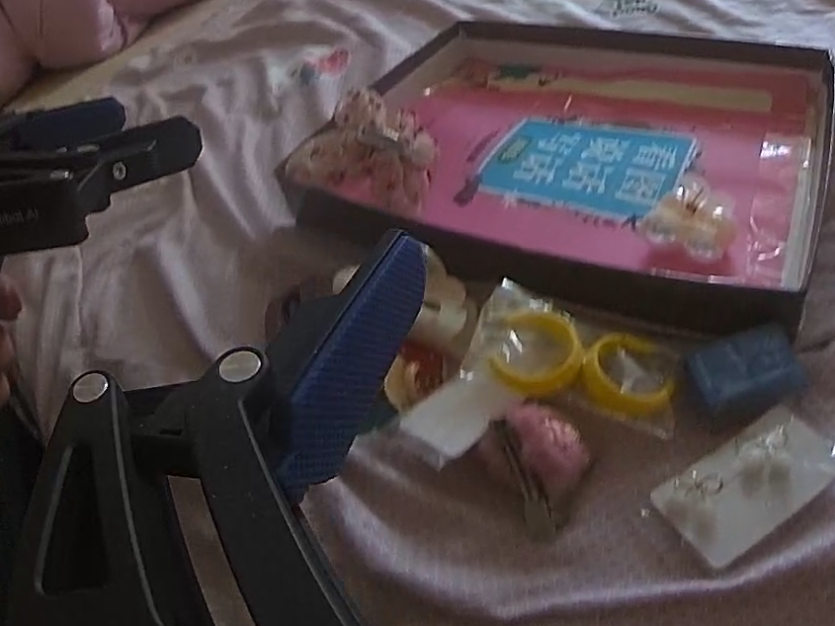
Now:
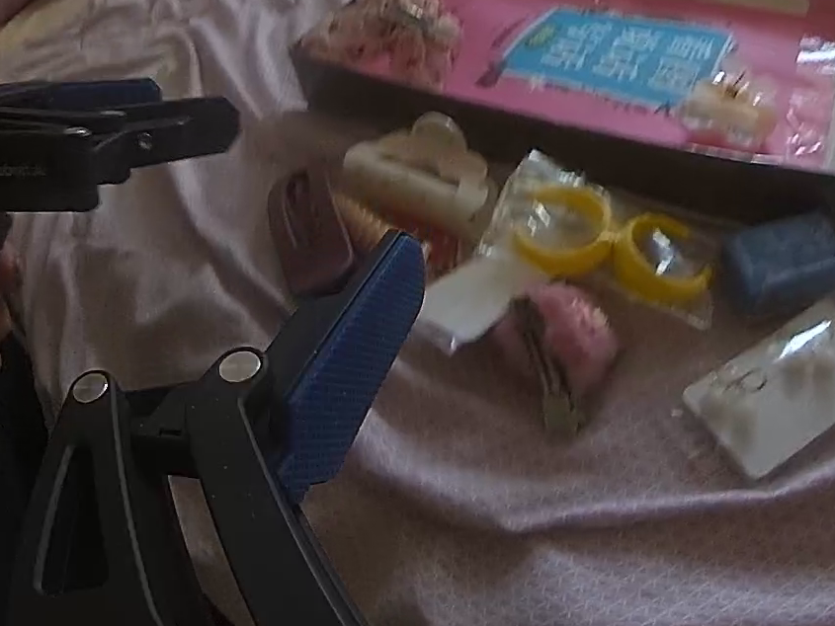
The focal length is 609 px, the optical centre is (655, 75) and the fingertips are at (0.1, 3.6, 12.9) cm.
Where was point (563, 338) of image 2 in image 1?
[539, 455]
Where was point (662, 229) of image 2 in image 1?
[626, 348]
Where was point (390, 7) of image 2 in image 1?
[367, 131]
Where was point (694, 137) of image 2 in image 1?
[656, 255]
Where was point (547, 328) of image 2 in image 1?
[524, 445]
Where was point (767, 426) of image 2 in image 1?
[726, 523]
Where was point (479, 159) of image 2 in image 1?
[457, 284]
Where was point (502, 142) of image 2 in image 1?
[478, 263]
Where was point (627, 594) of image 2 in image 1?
out of view
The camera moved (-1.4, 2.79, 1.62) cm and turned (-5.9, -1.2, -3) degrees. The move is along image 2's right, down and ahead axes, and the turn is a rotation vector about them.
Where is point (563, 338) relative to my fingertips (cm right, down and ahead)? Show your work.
In image 1: (539, 455)
Lens distortion: too large to triangulate
Depth: about 17.2 cm
Right of the camera: about -2.8 cm
Down from the camera: about 8.1 cm
From the fingertips = (right, down, depth) - fingertips = (-2.8, 8.1, 17.2) - (0.1, 3.6, 12.9) = (-2.9, 4.5, 4.3) cm
Between the fingers? no
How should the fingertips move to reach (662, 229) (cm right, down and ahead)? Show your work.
In image 1: (626, 348)
Lens distortion: too large to triangulate
Depth: about 22.1 cm
Right of the camera = (x - centre x) * depth / focal length = (662 - 655) * 22.1 / 609 = 0.3 cm
Down from the camera = (y - centre y) * depth / focal length = (229 - 75) * 22.1 / 609 = 5.6 cm
From the fingertips = (right, down, depth) - fingertips = (0.3, 5.6, 22.1) - (0.1, 3.6, 12.9) = (0.2, 2.0, 9.2) cm
Between the fingers? no
